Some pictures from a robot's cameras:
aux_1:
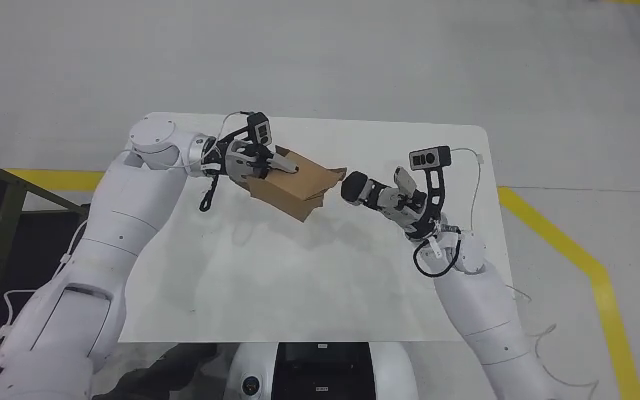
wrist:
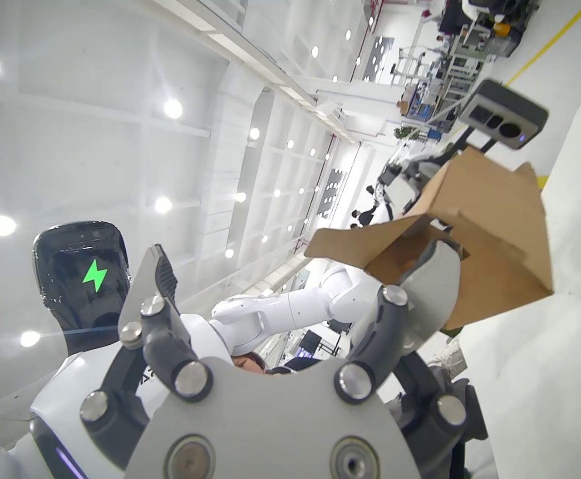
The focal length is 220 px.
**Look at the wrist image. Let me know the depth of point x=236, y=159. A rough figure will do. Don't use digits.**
three hundred ninety-five centimetres

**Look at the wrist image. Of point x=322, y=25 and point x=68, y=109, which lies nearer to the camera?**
point x=68, y=109

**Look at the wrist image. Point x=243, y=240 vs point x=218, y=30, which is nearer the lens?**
point x=218, y=30

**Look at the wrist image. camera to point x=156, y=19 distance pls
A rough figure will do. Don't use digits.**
two hundred fifty-five centimetres

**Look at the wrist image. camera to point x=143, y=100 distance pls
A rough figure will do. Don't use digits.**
two hundred eighty-two centimetres

